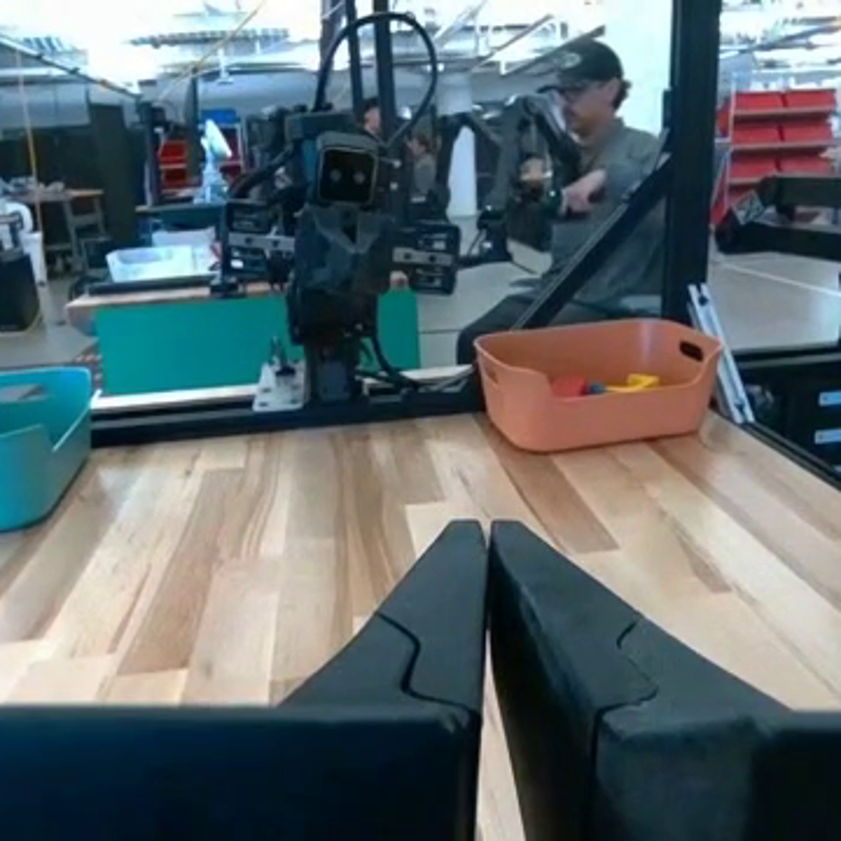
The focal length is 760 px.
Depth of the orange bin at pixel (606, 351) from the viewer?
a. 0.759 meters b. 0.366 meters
a
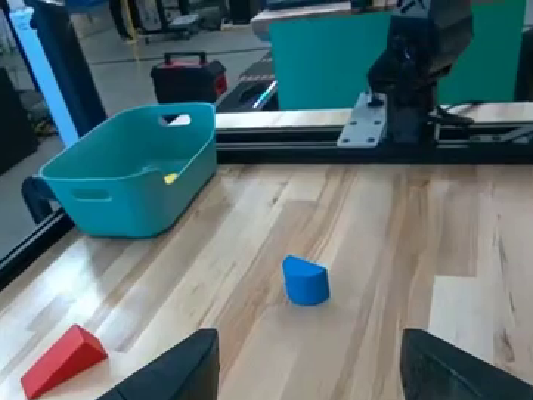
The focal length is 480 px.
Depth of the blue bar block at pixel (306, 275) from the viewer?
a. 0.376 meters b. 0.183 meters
a
